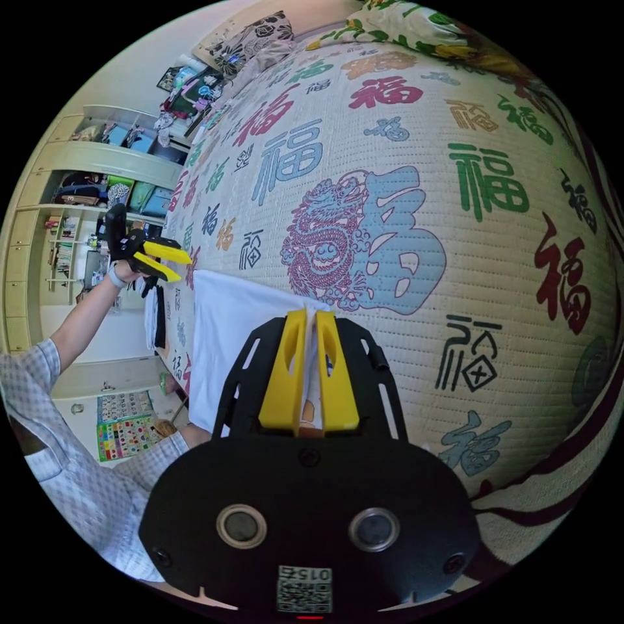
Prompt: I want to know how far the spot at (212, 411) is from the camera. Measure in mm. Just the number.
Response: 299

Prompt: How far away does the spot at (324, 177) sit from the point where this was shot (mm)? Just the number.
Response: 195

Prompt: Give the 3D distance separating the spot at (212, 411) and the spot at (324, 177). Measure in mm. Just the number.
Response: 432

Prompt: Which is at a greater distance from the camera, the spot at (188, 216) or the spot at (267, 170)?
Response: spot at (188, 216)

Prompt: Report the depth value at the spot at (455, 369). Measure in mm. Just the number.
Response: 133

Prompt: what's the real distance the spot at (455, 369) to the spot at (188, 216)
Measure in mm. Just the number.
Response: 726

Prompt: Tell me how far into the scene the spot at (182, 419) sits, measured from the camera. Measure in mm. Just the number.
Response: 1398

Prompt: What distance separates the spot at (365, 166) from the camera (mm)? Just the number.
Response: 165

